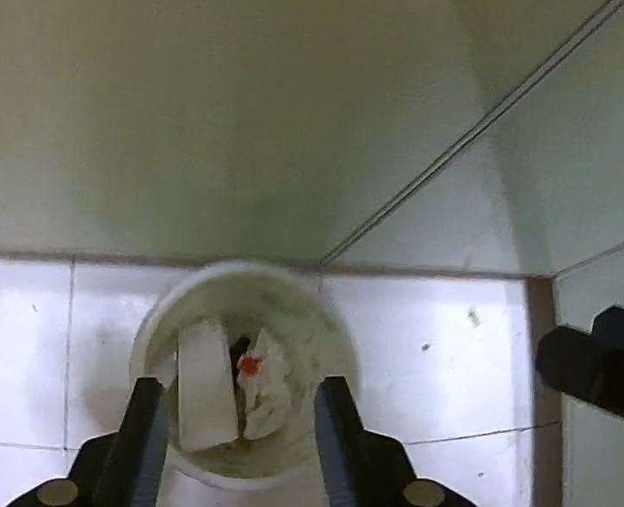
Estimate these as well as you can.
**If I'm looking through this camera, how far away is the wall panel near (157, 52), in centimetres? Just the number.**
22.3

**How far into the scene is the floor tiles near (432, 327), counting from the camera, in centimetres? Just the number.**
65.3

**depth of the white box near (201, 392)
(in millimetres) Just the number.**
466

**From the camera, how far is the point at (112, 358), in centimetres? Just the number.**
51.8

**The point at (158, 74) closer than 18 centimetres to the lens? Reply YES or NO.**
NO.

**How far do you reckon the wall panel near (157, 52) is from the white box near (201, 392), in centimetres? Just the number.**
32.9

